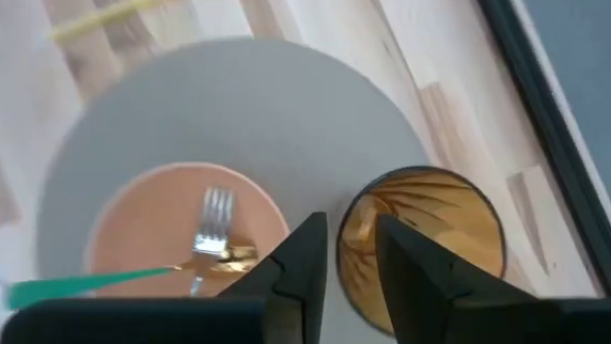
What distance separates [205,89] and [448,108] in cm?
24.3

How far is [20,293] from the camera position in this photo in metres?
0.222

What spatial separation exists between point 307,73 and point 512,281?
0.916 feet

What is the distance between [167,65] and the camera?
1.081 feet

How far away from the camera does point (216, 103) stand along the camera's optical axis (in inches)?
12.87

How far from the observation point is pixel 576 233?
32.4cm

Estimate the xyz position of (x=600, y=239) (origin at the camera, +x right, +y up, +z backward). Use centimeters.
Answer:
(27.6, -6.3, -31.0)

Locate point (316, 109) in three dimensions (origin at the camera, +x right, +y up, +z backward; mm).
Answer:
(11, 59, -327)

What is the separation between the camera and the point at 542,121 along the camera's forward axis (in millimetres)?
330

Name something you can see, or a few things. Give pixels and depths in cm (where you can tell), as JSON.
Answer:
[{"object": "amber cup", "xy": [447, 210]}, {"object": "fork", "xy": [207, 235], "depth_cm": 30.0}, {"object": "green utensil", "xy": [83, 286], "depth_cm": 24.0}]

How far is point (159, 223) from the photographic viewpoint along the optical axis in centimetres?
29.4

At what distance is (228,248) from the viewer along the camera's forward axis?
0.300 m

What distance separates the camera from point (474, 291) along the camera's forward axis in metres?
0.059

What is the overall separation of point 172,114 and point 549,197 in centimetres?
37.4

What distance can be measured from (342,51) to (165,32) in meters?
0.170
